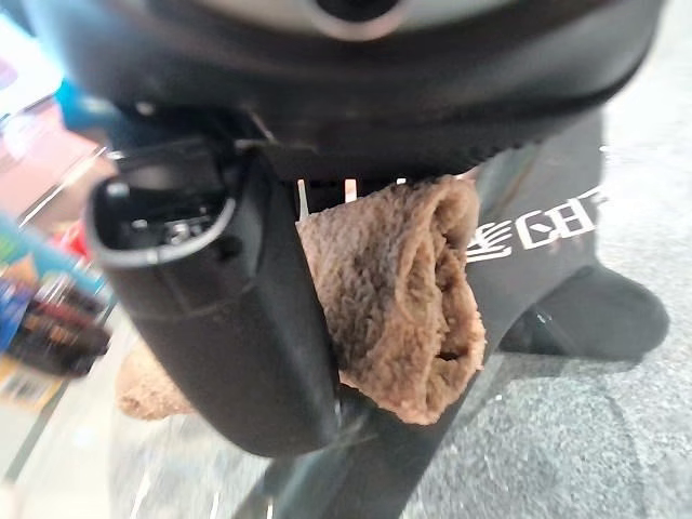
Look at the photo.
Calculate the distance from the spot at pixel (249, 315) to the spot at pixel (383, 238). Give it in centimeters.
Around 3.6 cm, point to point.
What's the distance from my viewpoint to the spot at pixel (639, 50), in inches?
Estimated at 2.0 in.
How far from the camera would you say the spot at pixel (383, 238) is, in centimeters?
Close to 8.0 cm.
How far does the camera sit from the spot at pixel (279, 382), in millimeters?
I'd say 76 mm.
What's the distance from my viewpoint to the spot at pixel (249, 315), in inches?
2.6 in, roughly.
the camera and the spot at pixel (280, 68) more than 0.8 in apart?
Yes
